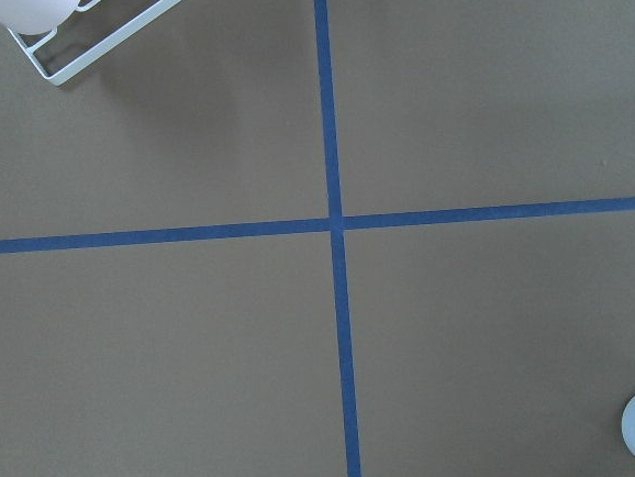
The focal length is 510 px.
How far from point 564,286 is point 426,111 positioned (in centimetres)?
16.7

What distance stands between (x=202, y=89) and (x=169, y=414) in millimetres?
245

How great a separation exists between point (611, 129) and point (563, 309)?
142 mm

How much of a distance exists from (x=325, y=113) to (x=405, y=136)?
2.49 inches

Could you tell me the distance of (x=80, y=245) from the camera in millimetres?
381

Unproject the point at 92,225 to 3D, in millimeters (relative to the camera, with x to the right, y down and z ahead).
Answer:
(-169, -9, 382)

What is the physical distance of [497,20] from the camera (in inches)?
15.41

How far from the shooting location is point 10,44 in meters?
0.386

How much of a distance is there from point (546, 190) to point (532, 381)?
5.66 inches

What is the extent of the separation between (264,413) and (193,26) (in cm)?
29.7

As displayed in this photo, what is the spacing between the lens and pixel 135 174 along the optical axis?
0.384 metres

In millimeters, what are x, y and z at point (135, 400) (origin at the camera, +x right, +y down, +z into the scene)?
(-135, 120, 378)

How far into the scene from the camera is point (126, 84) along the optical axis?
0.386m

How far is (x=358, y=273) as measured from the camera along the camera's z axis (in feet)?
1.258

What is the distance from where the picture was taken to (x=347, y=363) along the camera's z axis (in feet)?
1.251

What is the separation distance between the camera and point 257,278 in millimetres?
382

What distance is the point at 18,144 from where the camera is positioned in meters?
0.383

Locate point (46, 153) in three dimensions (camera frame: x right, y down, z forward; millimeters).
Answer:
(-204, -64, 383)
